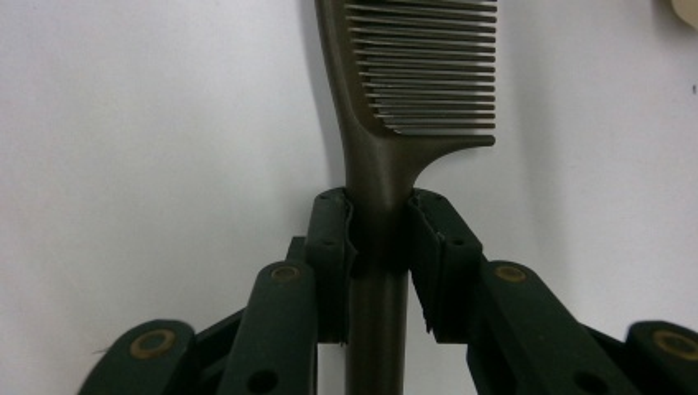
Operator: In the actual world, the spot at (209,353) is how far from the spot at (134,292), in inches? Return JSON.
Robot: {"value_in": 2.3}
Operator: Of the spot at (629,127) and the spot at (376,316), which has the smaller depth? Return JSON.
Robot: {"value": "spot at (376,316)"}
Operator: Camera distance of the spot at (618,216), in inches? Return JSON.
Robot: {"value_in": 4.9}
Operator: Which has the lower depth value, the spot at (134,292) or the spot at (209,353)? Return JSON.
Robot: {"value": "spot at (209,353)"}
